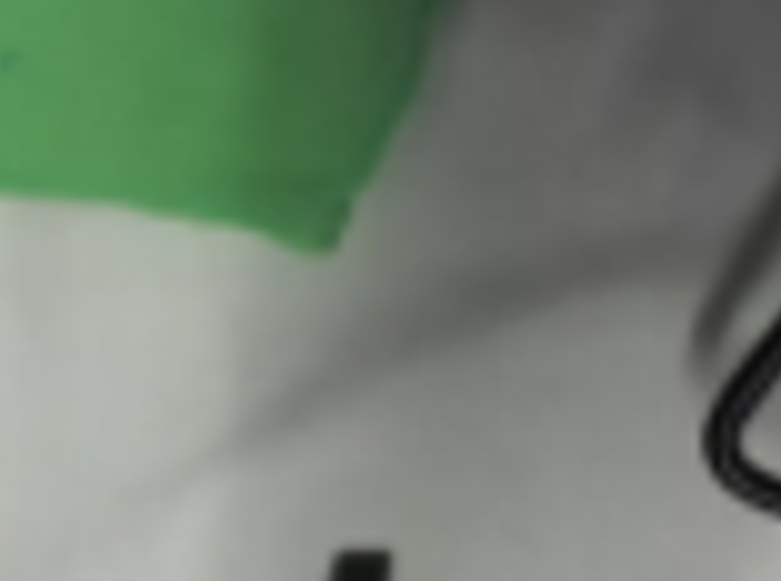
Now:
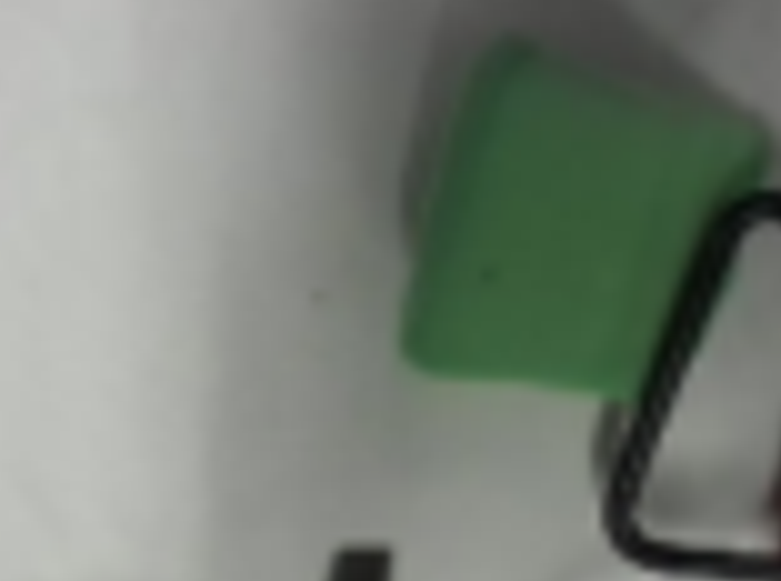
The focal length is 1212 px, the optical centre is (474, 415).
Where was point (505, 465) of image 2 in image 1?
[150, 306]
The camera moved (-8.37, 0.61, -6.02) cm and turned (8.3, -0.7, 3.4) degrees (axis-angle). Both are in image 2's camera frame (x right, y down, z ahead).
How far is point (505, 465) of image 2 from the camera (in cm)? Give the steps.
Same point in image 1: (150, 306)
Lens distortion: small
Corrected for the turn = (150, 306) rotated by (-8.3, 0.7, -3.4) degrees = (166, 501)
Parallax in x = 166 - 505 = -339 px
Pixels from centre = 166 - 474 = -308 px
Depth = (focal length * move right - pixels from centre * move ahead) / parallax = (1212 * (-8.37) - (-308) * (-6.02)) / (-339) = (-10144.44 - 1854.16) / (-339) = -11998.6 / (-339) = 35.4 cm
